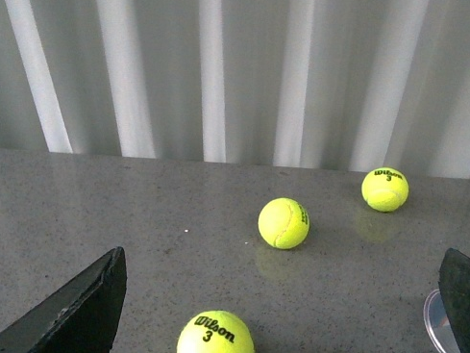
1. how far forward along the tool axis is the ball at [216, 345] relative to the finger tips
130 mm
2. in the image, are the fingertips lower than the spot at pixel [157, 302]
no
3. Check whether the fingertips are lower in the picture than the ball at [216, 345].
no
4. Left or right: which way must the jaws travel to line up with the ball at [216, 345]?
left
